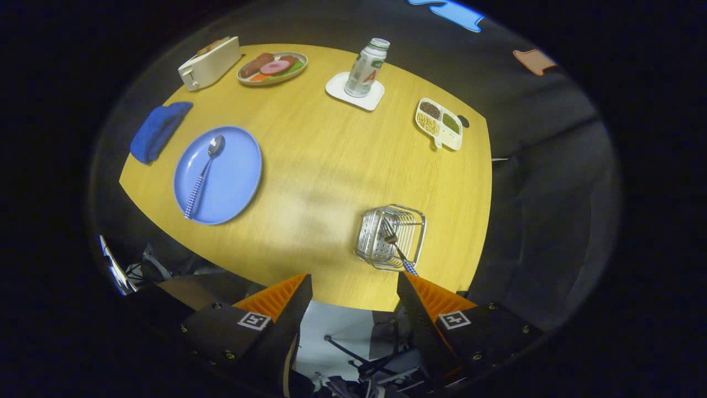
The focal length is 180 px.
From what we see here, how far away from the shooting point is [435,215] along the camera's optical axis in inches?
14.30

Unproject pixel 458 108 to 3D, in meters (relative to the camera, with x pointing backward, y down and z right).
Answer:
(-0.451, -0.363, 0.341)

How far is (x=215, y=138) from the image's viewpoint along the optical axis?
0.239m

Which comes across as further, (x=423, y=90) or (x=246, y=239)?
(x=423, y=90)

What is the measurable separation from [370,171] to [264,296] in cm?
29.9

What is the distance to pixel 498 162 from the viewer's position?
0.553 meters

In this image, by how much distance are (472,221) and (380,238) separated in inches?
10.79

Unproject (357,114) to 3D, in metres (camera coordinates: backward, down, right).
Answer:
(-0.350, -0.219, -0.002)

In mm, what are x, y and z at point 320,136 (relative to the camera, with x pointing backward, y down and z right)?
(-323, -146, -75)

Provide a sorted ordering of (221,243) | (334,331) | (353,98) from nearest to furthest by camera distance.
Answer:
1. (221,243)
2. (353,98)
3. (334,331)

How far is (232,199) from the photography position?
0.256 meters

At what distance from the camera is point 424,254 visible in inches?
13.36

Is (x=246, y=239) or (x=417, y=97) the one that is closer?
(x=246, y=239)

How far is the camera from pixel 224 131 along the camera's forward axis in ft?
0.812

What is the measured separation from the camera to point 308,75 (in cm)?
33.0

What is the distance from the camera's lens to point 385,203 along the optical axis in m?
0.339

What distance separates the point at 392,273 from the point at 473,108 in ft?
2.346

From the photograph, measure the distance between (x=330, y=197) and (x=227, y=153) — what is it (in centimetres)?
23.0

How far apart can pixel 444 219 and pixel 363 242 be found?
0.203m

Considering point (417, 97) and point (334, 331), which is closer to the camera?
point (417, 97)

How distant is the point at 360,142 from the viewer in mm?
344

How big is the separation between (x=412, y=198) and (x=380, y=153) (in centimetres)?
12.4

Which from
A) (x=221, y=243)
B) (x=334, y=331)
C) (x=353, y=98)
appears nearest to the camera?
(x=221, y=243)
